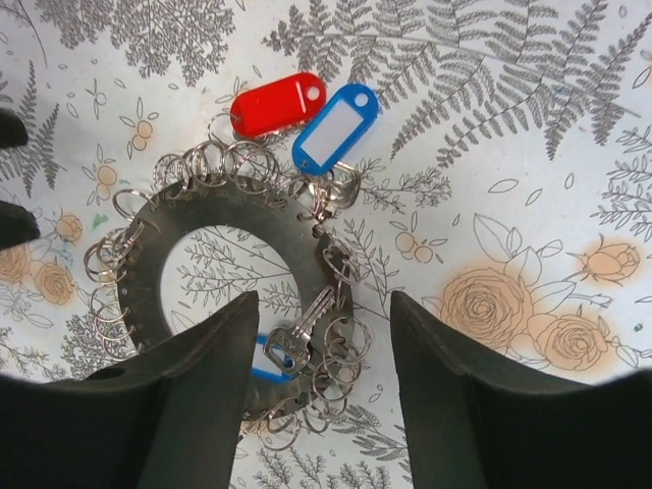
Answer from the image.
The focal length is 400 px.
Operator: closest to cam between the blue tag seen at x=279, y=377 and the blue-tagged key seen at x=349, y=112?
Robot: Going with the blue-tagged key.
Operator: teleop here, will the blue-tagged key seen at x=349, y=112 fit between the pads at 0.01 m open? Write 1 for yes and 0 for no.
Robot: 0
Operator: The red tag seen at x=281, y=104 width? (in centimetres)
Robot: 2.1 cm, roughly.
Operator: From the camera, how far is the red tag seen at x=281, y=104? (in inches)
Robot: 7.4 in or so.
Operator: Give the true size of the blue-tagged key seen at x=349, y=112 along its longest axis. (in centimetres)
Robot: About 4.9 cm, I think.
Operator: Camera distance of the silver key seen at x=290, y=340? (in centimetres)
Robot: That's 21.3 cm.
